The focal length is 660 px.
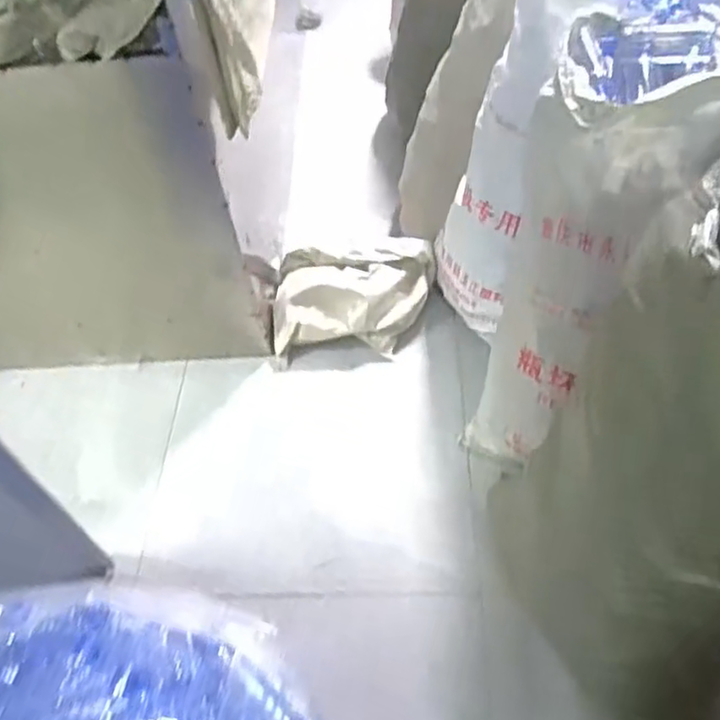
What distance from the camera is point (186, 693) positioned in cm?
81.0

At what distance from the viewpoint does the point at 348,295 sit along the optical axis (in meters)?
1.810

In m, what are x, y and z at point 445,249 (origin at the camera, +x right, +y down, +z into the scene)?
(0.225, -0.289, 1.736)

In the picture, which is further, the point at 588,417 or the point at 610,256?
the point at 610,256

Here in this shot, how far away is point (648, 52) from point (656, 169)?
242mm

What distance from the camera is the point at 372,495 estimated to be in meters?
1.653

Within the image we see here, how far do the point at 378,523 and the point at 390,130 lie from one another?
4.571 ft

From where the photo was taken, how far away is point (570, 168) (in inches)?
44.10

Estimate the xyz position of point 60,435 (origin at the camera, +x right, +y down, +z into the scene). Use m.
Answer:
(-0.850, 0.215, 1.879)

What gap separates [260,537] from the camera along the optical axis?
162.0cm

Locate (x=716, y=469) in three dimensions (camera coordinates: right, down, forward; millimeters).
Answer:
(492, 151, 914)

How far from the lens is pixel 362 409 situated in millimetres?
1796

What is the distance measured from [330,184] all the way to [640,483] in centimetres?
167.2

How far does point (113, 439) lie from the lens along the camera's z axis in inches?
73.37

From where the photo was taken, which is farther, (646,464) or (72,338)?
(72,338)

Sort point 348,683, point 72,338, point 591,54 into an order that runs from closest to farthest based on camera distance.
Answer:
point 591,54 → point 348,683 → point 72,338

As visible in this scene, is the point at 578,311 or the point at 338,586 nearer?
the point at 578,311

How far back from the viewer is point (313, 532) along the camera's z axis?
1623 millimetres

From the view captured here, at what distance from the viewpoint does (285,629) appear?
1.396 meters

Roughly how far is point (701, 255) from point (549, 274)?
0.501 m

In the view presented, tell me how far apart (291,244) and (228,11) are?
785mm

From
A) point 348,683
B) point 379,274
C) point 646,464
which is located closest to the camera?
point 646,464

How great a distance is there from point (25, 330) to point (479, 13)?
5.077 ft
